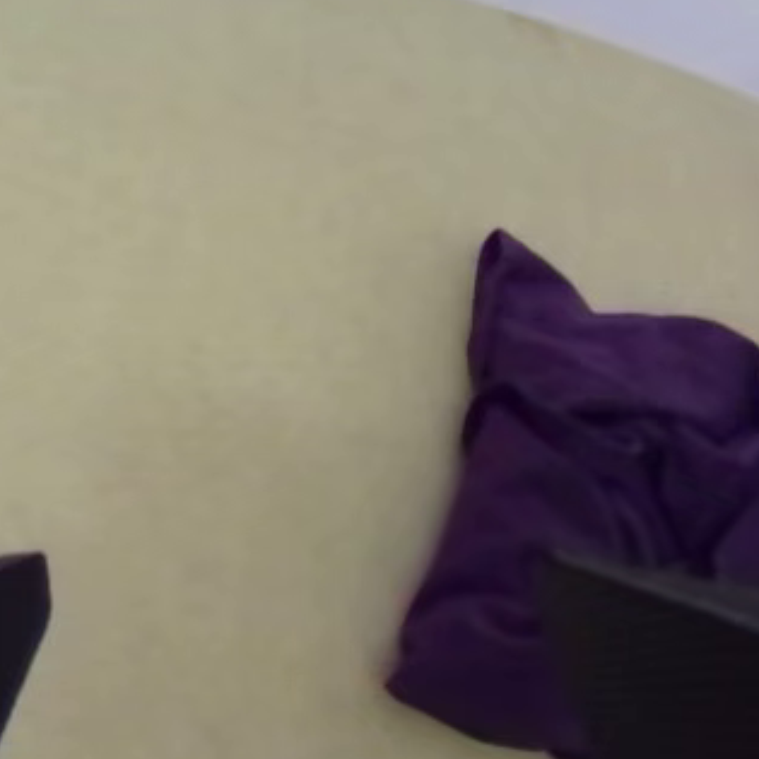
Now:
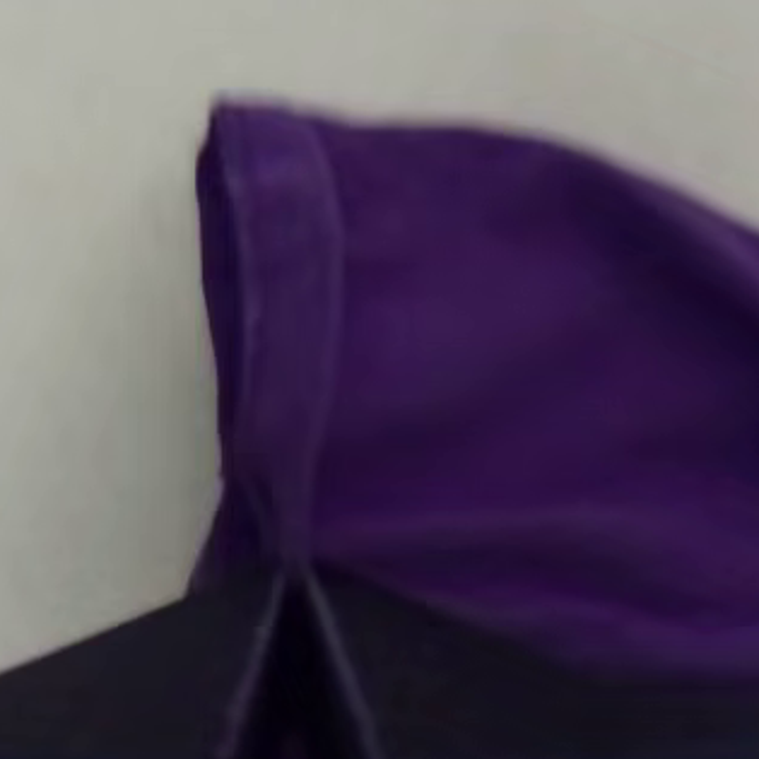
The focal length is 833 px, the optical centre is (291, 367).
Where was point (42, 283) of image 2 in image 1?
[105, 293]
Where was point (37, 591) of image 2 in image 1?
[121, 453]
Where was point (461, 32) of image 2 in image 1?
[315, 157]
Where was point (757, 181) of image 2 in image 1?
[504, 226]
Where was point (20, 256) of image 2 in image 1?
[90, 279]
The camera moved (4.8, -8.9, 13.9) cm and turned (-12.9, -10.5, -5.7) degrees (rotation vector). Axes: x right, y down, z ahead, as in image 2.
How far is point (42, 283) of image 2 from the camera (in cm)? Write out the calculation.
In image 1: (105, 293)
Lens distortion: too large to triangulate
Depth by eye ~ 18.2 cm
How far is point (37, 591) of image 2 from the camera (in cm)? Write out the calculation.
In image 1: (121, 453)
Lens distortion: too large to triangulate
Depth by eye ~ 16.8 cm
